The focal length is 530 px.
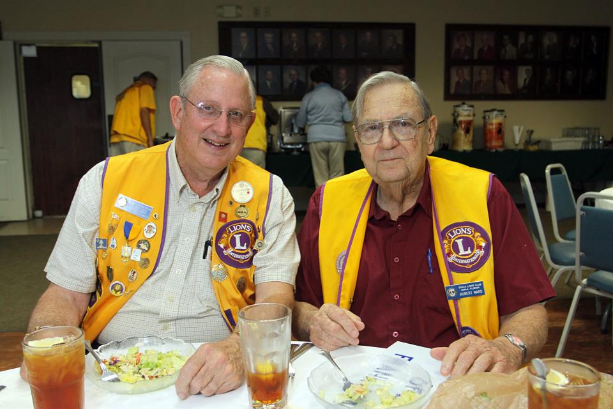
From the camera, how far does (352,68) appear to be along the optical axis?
25.4 feet

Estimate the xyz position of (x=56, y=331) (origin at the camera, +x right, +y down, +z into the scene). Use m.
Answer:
(-0.46, 0.23, 0.97)

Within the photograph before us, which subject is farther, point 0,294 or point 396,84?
point 0,294

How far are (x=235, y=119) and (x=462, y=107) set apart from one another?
6.21 m

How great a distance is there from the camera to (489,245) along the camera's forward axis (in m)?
1.58

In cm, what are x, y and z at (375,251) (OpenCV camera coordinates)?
(22, 15, 171)

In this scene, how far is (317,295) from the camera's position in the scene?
5.89 ft

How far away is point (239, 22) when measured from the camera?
744cm

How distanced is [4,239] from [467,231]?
597 centimetres

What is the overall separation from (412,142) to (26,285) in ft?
12.6

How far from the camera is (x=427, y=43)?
782 cm

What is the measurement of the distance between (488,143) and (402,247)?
6325 millimetres

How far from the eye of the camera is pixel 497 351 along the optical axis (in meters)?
1.21

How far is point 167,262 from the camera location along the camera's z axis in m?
1.65

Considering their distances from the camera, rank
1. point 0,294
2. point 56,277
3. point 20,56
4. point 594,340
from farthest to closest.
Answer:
point 20,56 → point 0,294 → point 594,340 → point 56,277

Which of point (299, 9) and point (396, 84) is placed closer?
point (396, 84)

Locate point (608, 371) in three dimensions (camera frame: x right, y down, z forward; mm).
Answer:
(1549, 857, 2723)

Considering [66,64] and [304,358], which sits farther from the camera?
[66,64]

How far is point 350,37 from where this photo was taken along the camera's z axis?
7637 mm

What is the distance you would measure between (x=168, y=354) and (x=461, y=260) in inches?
34.7

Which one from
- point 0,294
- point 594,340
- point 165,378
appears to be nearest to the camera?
point 165,378

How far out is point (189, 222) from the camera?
168cm

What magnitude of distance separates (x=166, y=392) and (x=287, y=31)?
7051mm
